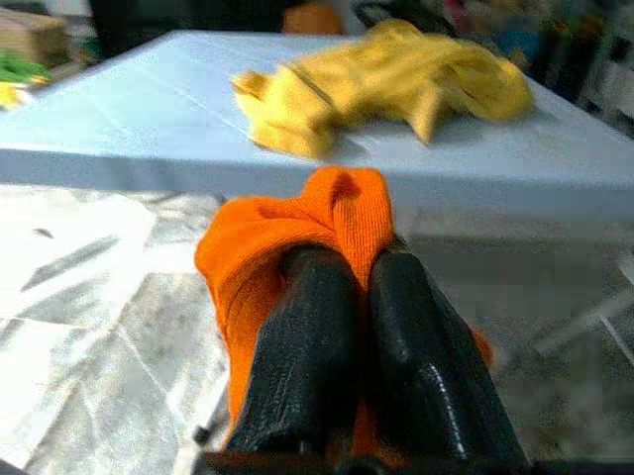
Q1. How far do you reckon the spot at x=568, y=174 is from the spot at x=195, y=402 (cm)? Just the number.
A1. 87.6

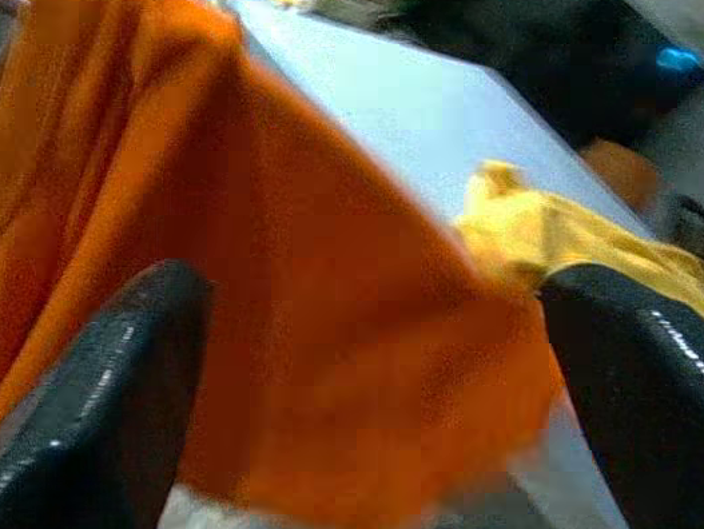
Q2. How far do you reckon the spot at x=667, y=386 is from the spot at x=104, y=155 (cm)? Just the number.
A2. 12.2

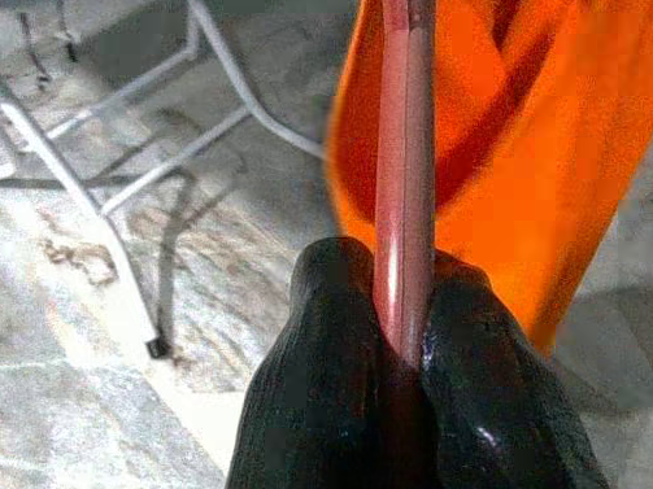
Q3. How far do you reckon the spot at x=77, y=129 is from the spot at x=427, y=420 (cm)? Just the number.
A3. 118.0

